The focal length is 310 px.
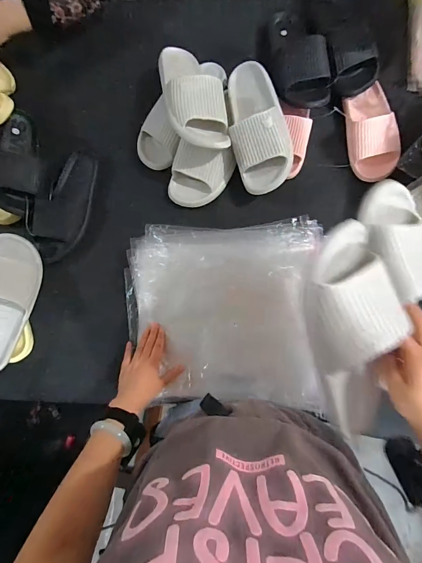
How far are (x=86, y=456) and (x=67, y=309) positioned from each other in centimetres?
34.9

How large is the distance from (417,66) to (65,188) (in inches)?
32.45

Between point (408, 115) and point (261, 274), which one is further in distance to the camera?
point (408, 115)

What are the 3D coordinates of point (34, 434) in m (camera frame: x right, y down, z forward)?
(-0.572, 0.493, 1.029)

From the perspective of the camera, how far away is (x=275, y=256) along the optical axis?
0.610 m

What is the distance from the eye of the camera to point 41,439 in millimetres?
1032

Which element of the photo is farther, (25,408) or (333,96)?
(25,408)

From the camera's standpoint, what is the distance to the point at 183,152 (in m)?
0.649

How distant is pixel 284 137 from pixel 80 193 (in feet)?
1.477

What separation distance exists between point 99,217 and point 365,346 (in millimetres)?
600

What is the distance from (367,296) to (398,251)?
79mm

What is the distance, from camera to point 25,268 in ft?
2.098

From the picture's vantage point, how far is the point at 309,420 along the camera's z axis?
45.9 cm

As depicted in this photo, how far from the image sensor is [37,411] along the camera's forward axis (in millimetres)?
1043

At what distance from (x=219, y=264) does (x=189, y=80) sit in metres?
0.353

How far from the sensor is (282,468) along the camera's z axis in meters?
0.310

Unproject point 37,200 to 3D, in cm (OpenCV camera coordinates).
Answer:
(-37.5, -17.7, 67.4)

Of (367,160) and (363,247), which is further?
(367,160)

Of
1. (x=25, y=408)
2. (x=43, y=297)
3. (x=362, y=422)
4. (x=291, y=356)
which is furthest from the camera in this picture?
(x=25, y=408)

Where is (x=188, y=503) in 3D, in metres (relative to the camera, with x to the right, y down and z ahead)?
(-0.018, 0.184, 0.264)

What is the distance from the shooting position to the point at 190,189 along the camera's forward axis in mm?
674

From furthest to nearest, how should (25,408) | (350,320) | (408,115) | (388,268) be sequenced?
(25,408), (408,115), (388,268), (350,320)

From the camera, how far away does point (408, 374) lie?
332mm
